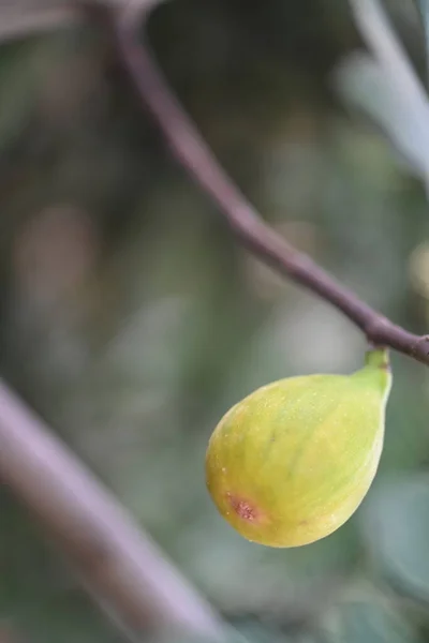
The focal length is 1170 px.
Operator: Does the green fig at pixel (x=300, y=454) fit in 0.7 inches of space side to side? Answer in JSON.
Robot: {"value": false}
Operator: How much length does the green fig at pixel (x=300, y=454) have, in inches? Answer in JSON.
Robot: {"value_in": 2.0}
Operator: How far from the camera would you say the green fig at pixel (x=300, y=454) is, in inches? Answer in JSON.
Robot: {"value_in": 10.2}
